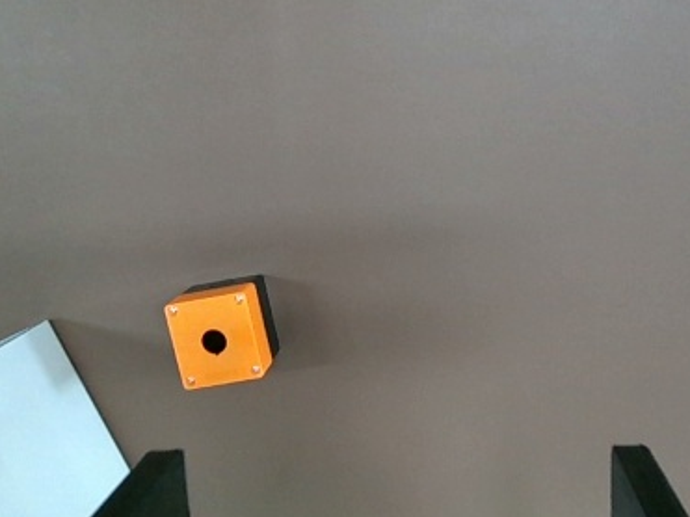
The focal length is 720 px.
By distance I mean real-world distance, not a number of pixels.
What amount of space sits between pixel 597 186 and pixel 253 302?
0.323 meters

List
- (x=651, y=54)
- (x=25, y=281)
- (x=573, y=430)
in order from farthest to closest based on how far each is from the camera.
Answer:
(x=25, y=281), (x=573, y=430), (x=651, y=54)

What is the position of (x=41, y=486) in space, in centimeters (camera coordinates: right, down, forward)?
(-23.9, 18.0, 63.0)

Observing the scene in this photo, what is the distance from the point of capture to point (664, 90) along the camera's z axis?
0.597m

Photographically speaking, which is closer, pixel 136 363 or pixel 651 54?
pixel 651 54

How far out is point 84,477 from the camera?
684mm

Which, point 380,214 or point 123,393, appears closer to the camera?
point 380,214

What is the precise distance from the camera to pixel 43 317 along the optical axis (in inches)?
28.96

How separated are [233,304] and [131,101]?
210 millimetres

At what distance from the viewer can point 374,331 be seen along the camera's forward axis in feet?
2.267

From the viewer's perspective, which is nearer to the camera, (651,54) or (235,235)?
(651,54)

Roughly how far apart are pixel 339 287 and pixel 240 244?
0.327ft

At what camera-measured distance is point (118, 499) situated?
0.450ft

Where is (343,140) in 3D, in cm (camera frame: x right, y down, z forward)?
(-0.1, -10.7, 65.3)

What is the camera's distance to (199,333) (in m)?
0.646

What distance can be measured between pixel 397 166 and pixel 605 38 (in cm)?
21.8

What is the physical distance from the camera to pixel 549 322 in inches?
26.11

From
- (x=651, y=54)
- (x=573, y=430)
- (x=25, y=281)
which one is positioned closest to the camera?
(x=651, y=54)

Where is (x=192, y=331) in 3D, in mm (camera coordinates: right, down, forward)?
(-128, 61, 647)

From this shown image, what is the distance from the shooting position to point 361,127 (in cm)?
64.8

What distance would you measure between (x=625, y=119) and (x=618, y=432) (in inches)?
11.79

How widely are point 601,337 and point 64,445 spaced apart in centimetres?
48.9

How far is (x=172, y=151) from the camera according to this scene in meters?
0.680
